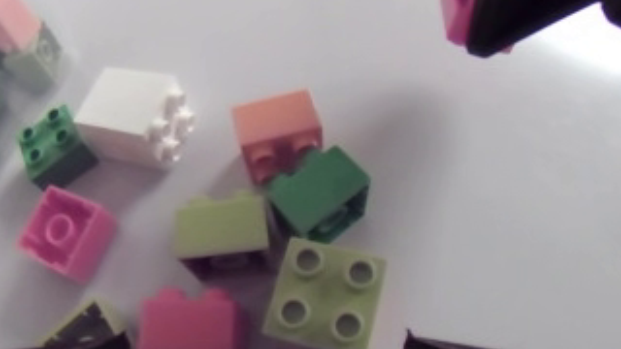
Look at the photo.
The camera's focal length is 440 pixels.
is the green brick at (328, 284) over 50 mm wide
Return JSON.
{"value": false}
Tell me the distance from the camera to the green brick at (328, 284). Measure in mm. Return JSON.
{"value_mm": 129}
